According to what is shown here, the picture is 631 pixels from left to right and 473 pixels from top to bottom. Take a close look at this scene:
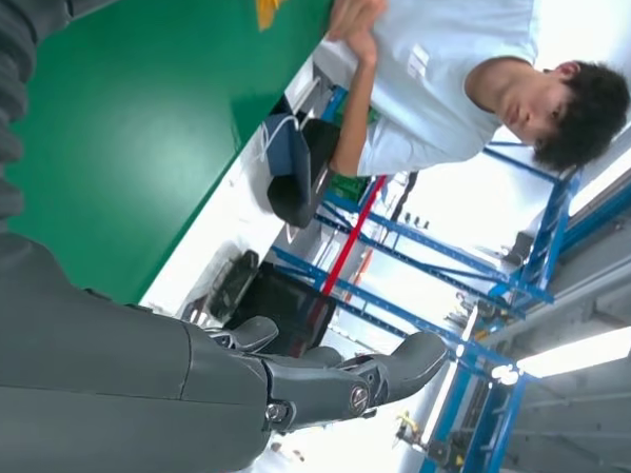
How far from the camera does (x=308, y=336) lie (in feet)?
6.579

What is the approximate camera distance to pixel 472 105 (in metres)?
0.998

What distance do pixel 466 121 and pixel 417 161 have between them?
6.64 inches

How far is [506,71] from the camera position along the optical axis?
2.937 feet

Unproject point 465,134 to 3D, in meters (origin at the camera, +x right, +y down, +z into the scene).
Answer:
(0.354, -0.241, 1.059)

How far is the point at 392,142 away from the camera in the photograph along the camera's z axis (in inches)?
44.60

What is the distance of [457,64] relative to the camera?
960 millimetres

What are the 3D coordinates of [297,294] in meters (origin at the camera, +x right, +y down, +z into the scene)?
(-0.079, 0.260, 2.041)

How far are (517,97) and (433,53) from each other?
0.217 m

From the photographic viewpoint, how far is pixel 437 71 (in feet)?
3.228

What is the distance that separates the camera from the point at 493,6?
0.920m

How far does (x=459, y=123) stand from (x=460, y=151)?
0.084 meters

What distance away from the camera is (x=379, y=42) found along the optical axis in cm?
102.9

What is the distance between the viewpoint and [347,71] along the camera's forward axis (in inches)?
42.48

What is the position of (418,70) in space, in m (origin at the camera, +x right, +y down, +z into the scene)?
(0.229, -0.369, 0.997)
